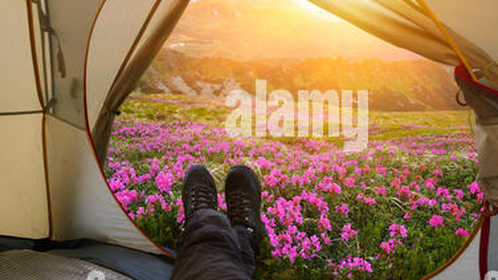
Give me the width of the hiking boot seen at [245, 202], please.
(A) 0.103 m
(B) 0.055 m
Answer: (A)
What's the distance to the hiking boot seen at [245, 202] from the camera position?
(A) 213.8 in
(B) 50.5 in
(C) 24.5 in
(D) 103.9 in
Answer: (B)
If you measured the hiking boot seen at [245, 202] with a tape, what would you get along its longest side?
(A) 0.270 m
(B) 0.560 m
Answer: (A)
